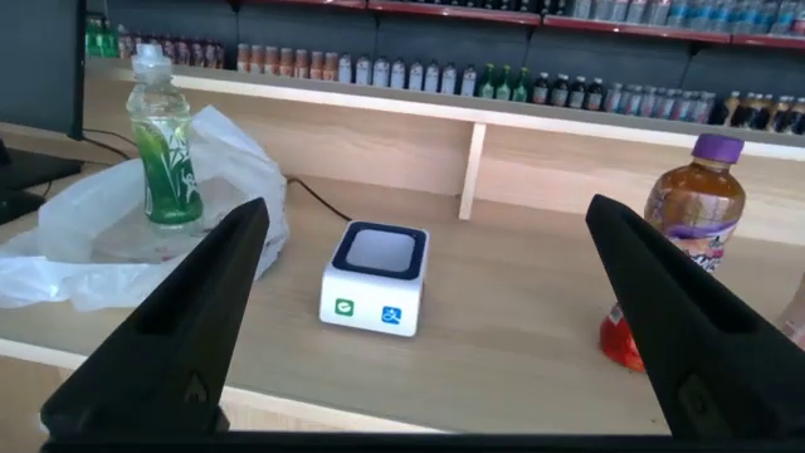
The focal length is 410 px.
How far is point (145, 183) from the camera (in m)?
0.477
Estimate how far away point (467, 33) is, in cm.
204.3
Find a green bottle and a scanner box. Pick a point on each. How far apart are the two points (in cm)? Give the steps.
Green bottle: pixel (164, 157), depth ≈ 45.8 cm
Scanner box: pixel (374, 278), depth ≈ 34.8 cm
Difference in the image plane ≈ 27.2 cm
Depth difference = 45.8 − 34.8 = 11.0 cm
Total distance = √(difference in the image plane² + depth difference²) = √(27.2² + 11.0²) = 29.3 cm
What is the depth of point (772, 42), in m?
1.636
